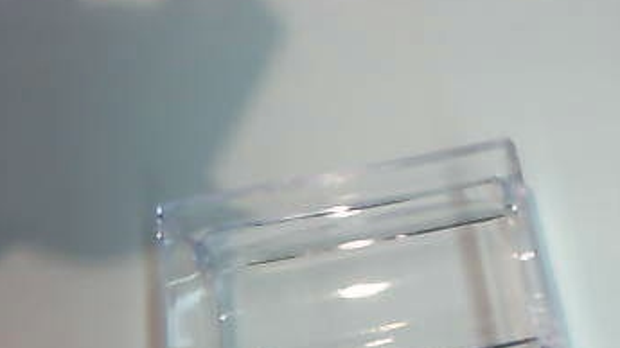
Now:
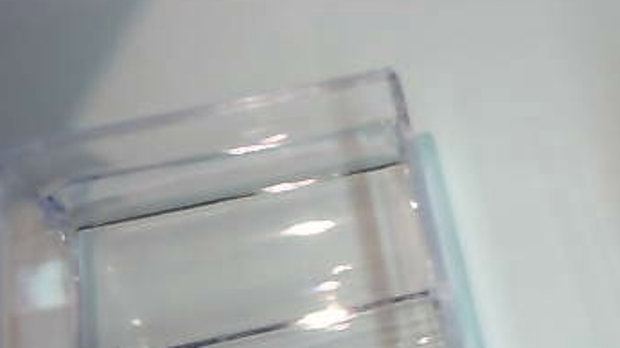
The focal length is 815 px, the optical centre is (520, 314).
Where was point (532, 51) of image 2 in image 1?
out of view
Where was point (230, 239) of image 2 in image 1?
[354, 282]
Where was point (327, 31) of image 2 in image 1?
[437, 92]
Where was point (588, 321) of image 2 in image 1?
out of view
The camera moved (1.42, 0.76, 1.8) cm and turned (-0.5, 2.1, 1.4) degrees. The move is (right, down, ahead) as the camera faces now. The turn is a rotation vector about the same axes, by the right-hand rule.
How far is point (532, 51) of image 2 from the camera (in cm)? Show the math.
Same point in image 1: out of view, so can't triangulate
Estimated depth ≈ 18.5 cm
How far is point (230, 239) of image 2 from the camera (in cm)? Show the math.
Same point in image 1: (354, 282)
Lens distortion: small
Corrected for the turn = (354, 282) rotated by (0.5, -2.1, -1.4) degrees = (322, 279)
Shift in x = 322 - 230 = 92 px
Pixels from centre = 322 - 520 = -198 px
Depth = (focal length * move right - pixels from centre * move ahead) / shift = (815 * 1.42 - (-198) * 1.8) / 92 = (1157.3 - (-356.4)) / 92 = 1513.7 / 92 = 16.5 cm
